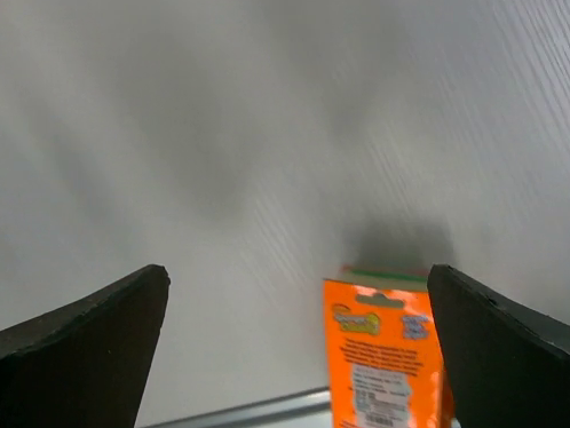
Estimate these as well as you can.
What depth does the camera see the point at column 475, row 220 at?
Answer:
0.260 meters
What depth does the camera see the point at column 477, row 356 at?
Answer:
0.103 meters
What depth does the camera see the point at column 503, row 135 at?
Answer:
0.237 meters
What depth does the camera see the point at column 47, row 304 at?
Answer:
0.415 meters
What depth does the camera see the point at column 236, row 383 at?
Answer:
0.379 meters
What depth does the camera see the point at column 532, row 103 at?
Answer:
0.227 meters
